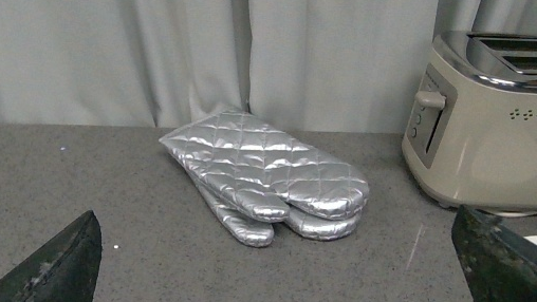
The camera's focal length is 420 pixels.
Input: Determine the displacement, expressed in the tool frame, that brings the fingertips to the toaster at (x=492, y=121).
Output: 10.6 inches to the right, 5.4 inches down and 12.6 inches forward.
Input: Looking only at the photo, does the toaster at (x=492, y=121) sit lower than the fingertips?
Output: No.
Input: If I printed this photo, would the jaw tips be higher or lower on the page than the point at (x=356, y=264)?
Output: Higher.
